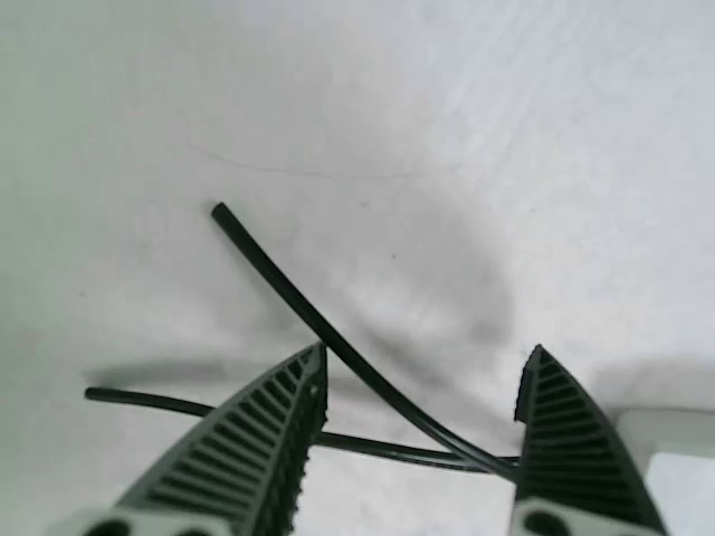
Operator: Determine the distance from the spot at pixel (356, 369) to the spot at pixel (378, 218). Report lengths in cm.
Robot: 3.7 centimeters
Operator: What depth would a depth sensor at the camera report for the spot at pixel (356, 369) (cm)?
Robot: 12.5 centimeters
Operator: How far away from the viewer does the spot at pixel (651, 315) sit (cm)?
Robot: 12.3 centimeters
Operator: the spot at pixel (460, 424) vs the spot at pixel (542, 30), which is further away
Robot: the spot at pixel (460, 424)
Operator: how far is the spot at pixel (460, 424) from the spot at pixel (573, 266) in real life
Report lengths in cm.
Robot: 5.1 centimeters
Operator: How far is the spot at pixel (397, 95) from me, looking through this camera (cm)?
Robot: 10.9 centimeters
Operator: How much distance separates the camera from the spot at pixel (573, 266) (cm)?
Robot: 12.0 centimeters
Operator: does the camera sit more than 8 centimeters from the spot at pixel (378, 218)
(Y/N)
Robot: Y
